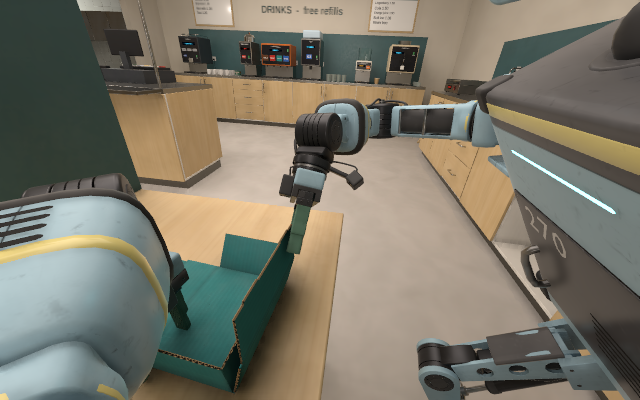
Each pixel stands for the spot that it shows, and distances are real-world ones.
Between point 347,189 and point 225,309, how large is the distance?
7.164 feet

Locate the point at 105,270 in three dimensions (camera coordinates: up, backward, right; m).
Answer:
(-0.036, -0.123, -0.110)

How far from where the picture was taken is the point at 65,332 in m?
0.100

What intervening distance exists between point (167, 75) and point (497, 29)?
414.9cm

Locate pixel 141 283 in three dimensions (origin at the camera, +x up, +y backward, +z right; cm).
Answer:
(-4.9, -14.2, -10.6)

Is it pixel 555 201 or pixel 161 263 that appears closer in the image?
pixel 161 263

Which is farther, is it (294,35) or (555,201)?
(294,35)

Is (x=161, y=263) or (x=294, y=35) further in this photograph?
(x=294, y=35)

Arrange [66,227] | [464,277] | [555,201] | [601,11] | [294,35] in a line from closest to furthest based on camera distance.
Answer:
1. [66,227]
2. [555,201]
3. [464,277]
4. [601,11]
5. [294,35]

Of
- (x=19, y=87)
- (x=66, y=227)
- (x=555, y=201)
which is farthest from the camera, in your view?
(x=19, y=87)

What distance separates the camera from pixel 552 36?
2.241m

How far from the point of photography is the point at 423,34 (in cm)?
443.7

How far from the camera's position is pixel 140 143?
216.0cm

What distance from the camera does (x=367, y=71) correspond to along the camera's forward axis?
14.720 ft

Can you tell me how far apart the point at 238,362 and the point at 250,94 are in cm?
511.8

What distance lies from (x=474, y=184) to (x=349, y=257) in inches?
48.47

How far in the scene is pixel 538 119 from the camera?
0.237 metres

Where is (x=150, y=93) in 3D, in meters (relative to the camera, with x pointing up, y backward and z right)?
(0.804, -1.806, -1.279)

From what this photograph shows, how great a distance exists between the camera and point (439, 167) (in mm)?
2765

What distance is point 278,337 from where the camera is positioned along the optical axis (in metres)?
0.362

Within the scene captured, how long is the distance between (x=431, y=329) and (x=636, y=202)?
1240 mm

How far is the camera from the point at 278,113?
479.5 cm

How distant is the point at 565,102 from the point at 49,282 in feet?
1.200
